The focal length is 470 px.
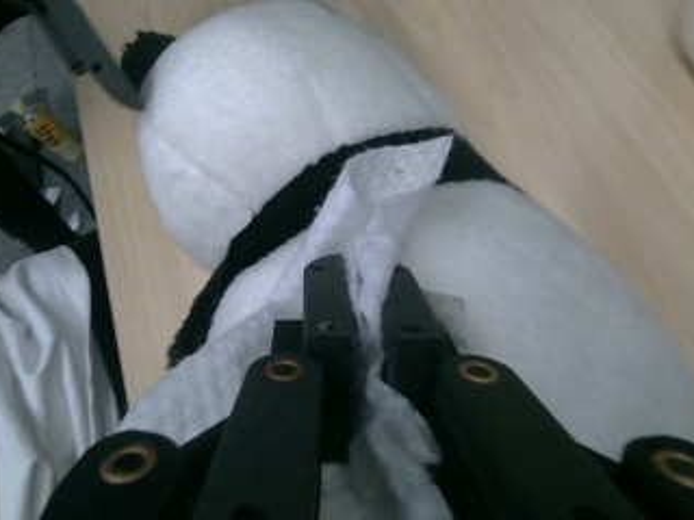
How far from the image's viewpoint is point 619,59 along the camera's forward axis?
26.1 centimetres

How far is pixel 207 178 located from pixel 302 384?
0.104 metres

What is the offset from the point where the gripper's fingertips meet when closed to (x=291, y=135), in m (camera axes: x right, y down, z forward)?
(-0.017, -0.049, 0.040)

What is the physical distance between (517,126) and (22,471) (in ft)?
1.131

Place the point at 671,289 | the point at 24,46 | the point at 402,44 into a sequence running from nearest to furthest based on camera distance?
the point at 671,289 → the point at 402,44 → the point at 24,46

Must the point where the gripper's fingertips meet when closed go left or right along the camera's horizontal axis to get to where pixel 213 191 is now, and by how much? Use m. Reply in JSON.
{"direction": "left", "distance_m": 0.043}

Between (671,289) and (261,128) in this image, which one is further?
(671,289)

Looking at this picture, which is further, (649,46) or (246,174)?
(649,46)

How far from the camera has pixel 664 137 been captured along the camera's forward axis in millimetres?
242

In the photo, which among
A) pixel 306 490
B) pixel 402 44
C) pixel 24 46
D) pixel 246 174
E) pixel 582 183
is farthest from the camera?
pixel 24 46

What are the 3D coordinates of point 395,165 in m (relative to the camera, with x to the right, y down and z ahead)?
(0.012, -0.023, 0.117)

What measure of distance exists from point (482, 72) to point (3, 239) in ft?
4.218

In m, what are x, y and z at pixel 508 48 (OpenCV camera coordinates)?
(0.091, -0.120, 0.276)

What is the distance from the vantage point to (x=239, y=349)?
9.4cm

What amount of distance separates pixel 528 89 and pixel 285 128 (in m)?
0.170

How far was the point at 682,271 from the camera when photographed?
0.723ft

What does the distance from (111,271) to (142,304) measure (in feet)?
0.106

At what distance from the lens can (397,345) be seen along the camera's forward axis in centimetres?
7.8

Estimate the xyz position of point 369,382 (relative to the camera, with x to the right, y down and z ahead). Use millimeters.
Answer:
(4, 21, 82)

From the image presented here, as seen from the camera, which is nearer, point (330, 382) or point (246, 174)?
point (330, 382)

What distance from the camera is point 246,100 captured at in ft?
0.499

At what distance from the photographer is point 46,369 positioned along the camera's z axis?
30.4cm

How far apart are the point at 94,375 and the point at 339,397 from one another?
308 mm

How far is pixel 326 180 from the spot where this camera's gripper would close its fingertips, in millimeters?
53

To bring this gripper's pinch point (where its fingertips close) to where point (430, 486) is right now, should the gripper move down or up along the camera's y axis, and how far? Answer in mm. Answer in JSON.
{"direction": "down", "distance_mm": 23}

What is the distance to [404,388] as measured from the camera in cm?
7.9

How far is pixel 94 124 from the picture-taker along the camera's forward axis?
31.5 cm
